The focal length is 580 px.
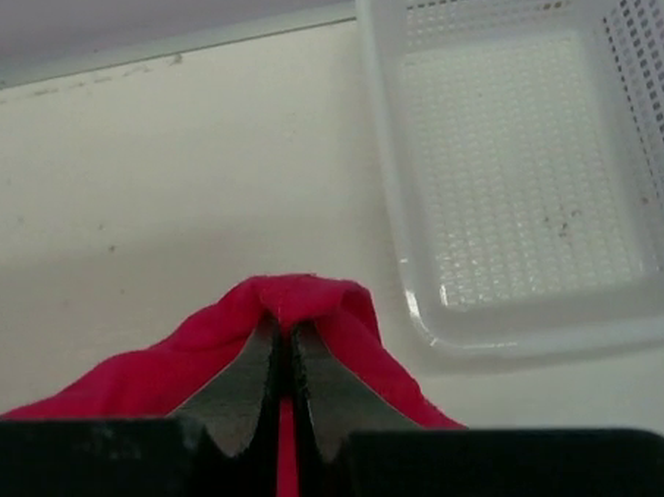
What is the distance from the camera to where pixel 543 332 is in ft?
1.442

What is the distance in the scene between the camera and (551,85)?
585 millimetres

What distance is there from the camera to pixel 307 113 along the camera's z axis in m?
0.595

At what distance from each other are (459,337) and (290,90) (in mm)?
315

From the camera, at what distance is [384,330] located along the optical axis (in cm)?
54.4

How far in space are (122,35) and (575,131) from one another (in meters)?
0.483

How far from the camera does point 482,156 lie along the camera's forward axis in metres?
0.573

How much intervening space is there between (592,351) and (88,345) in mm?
473

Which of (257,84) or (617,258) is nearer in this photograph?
(617,258)

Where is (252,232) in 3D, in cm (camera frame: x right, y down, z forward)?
(-7.9, -1.6, 57.1)

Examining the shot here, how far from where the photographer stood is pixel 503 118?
580 mm

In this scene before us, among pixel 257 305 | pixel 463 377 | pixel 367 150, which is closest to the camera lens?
pixel 257 305

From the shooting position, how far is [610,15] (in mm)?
557

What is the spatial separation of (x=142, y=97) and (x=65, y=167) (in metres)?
0.112

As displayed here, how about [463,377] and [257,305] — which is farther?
[463,377]

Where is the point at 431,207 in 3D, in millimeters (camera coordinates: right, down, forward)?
(95, -40, 564)

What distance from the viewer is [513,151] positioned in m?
0.572

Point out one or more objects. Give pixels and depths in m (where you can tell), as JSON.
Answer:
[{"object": "white table", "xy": [32, 216], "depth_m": 0.586}, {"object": "red t-shirt", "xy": [302, 304], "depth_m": 0.136}, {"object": "white mesh basket", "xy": [546, 129]}]
